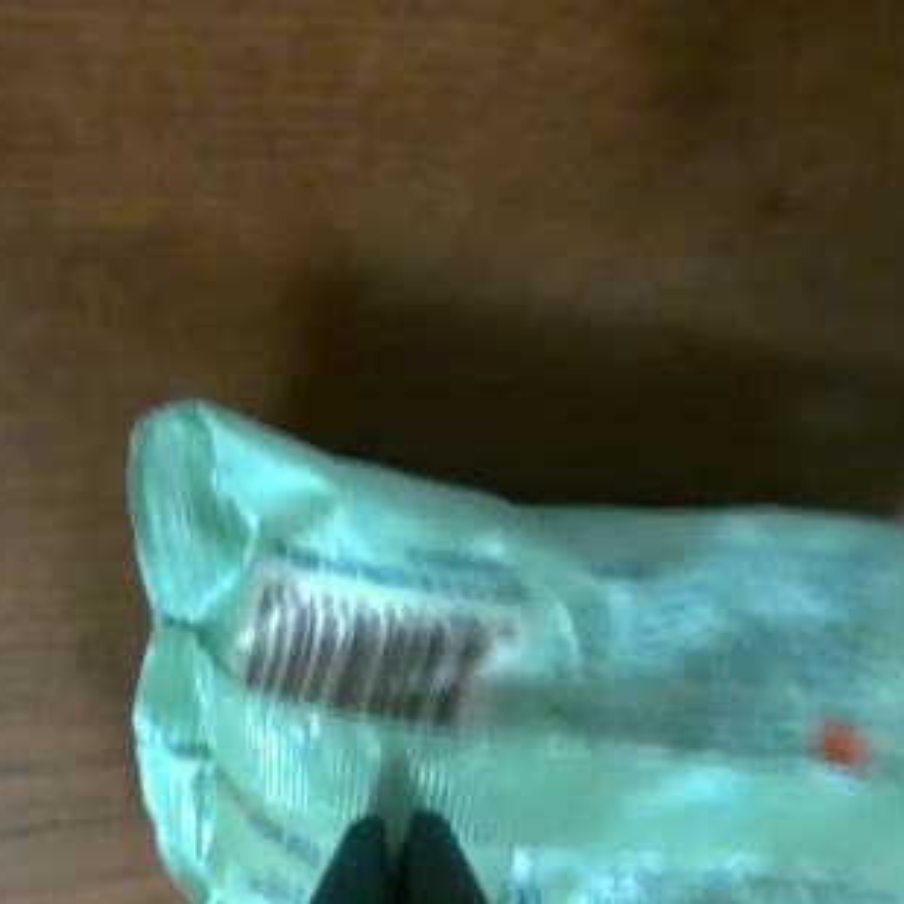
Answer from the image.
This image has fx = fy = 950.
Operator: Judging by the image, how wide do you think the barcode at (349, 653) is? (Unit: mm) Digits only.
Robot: 12
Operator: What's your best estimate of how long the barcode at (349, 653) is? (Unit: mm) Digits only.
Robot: 24
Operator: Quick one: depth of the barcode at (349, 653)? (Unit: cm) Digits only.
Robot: 9.8
